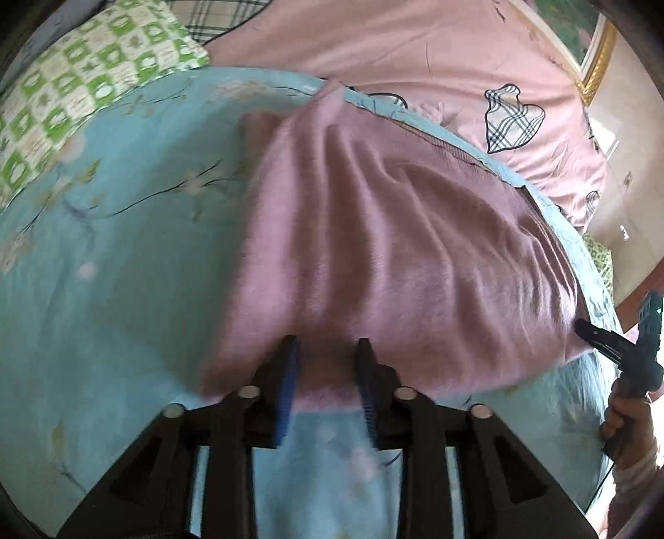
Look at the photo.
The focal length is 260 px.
**Question:** How much more depth does the point at (425,165) have than the point at (267,291) (cm)?
**Answer:** About 11.2 cm

**Question:** If you measured straight from the point at (288,225) to the point at (425,165) with a ruler, what would you get (cm)?
**Answer:** About 17.6 cm

**Question:** At what distance from the camera does the point at (327,345) appear (cm)?
**Answer:** About 12.2 cm

**Question:** Checking: how far is the point at (267,291) from the point at (490,115) (cm)?
**Answer:** About 54.7 cm

**Question:** How distant is the point at (213,367) from the point at (327,345) (cm)?
**Answer:** About 5.6 cm

